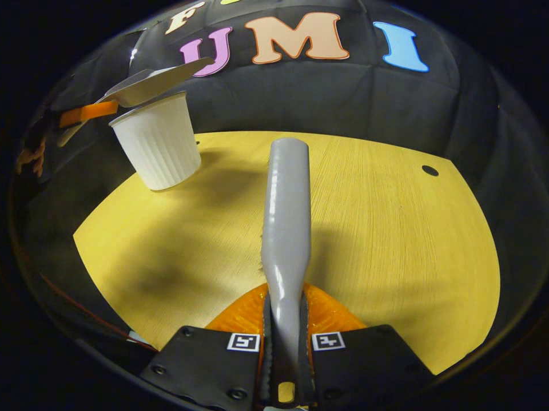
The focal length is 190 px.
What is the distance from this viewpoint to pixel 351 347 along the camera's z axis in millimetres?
51

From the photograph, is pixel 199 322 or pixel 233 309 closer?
pixel 233 309

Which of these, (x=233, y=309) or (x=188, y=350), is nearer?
(x=188, y=350)

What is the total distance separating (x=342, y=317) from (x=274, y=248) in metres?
0.06

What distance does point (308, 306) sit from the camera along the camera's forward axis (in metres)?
0.10

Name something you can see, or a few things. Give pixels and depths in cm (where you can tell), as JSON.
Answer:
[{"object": "yellow wooden table", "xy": [388, 239]}, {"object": "dustpan", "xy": [154, 84]}, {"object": "bin", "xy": [158, 143]}, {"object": "grey broom", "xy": [286, 217], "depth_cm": 12.2}]

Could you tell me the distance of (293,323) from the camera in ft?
0.29

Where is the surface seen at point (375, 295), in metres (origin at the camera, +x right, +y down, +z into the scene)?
(0.113, 0.111, 0.166)

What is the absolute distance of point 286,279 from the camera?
10.4 cm

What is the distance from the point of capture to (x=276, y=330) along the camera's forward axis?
87mm

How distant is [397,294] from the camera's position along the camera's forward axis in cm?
16.0

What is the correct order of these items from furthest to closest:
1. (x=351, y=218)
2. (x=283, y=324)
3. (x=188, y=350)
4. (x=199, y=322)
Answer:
1. (x=351, y=218)
2. (x=199, y=322)
3. (x=283, y=324)
4. (x=188, y=350)

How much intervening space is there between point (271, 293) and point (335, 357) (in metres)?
0.06

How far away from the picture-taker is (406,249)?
20.4 centimetres

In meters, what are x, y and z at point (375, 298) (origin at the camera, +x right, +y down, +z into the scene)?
(0.113, 0.115, 0.163)

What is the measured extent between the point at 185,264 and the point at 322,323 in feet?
0.69

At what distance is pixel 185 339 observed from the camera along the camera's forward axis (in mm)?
55
